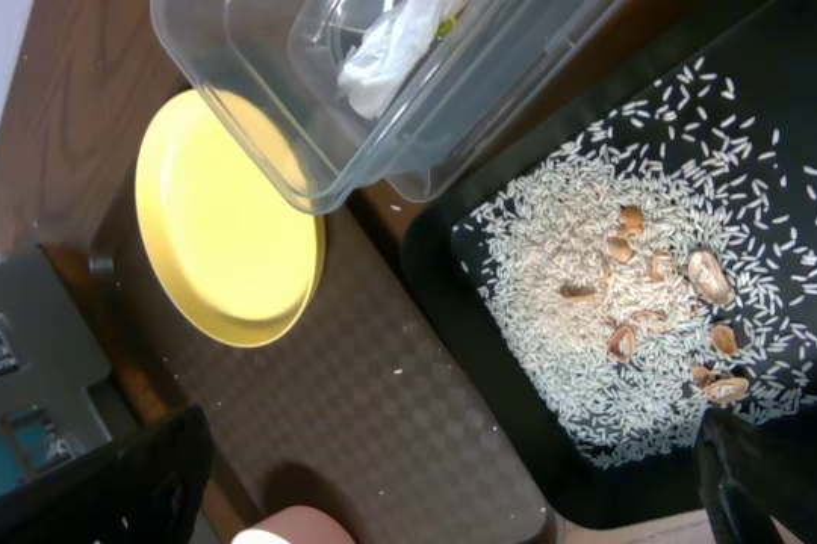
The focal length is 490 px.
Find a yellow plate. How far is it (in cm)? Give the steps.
Location: (233, 247)
Endpoints: (139, 152), (300, 314)
Span in the image = √((300 - 139)² + (314 - 152)²) = 228 px
Real span ≈ 17.5 cm
Distance from the camera = focal length · real span / span in the image = 490 · 17.5 / 228 = 37.6 cm
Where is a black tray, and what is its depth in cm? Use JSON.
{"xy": [805, 40], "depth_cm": 19.4}
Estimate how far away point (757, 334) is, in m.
0.227
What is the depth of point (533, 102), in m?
0.248
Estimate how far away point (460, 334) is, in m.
0.281
